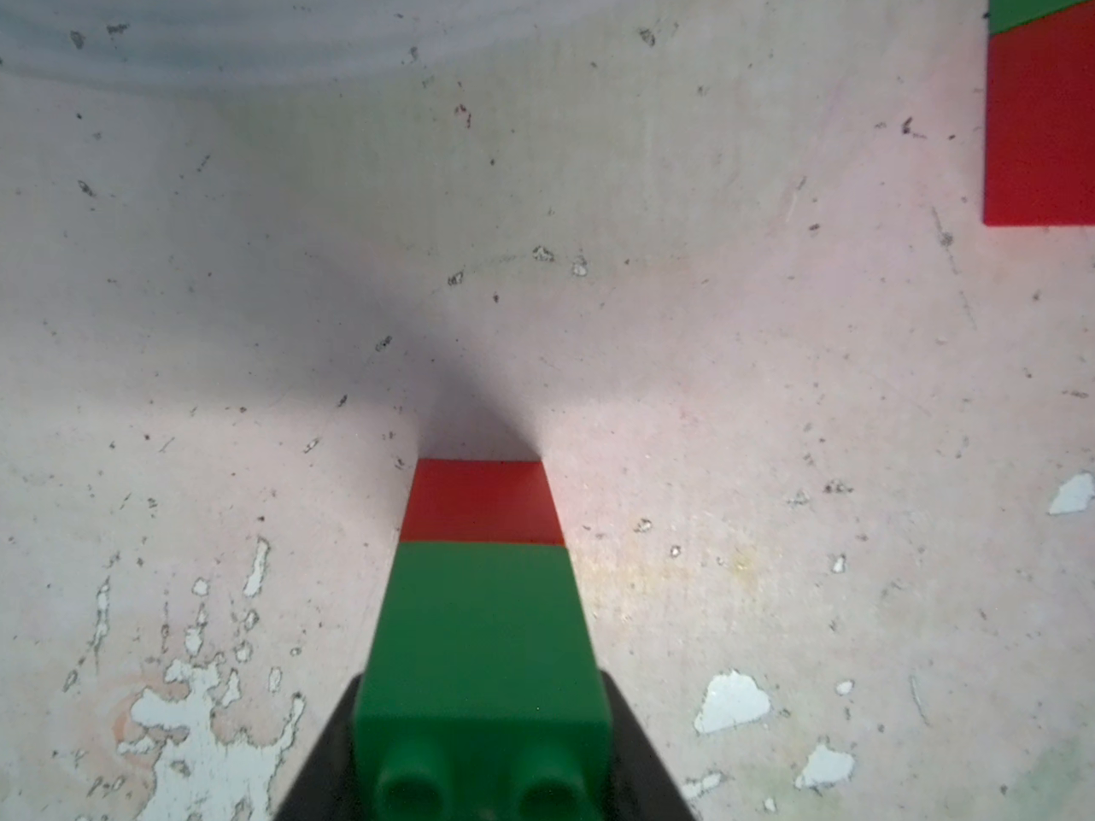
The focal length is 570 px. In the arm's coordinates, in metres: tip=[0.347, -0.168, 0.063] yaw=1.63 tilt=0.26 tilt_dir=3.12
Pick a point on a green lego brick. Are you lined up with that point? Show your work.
Green lego brick: pixel (483, 648)
Spot straight below the gripper: (475, 519)
Gap right in the picture ≈ 0.001 m
Gap up in the picture ≈ 0.017 m, ignoring height (the point only appears below the landing spot because of the viewpoint)
Picture right, in the arm's axes = (cos(yaw), sin(yaw)) = (cos(1.63), sin(1.63)) = (-0.059, 0.998)
Picture up, in the arm's axes = (-sin(yaw), cos(yaw)) = (-0.998, -0.059)
Move = gap right * picture right + gap up * picture up = 0.001 * (-0.059, 0.998) + 0.017 * (-0.998, -0.059) = (-0.017, 0.000) m
Goal = tip + move = (0.347, -0.168) + (-0.017, 0.000) = (0.330, -0.168) m
Distance to move = sqrt((-0.017)^2 + 0.000^2) = 0.017 m
Lined up (within 0.02 m)? 0.017 < 0.02, so yes
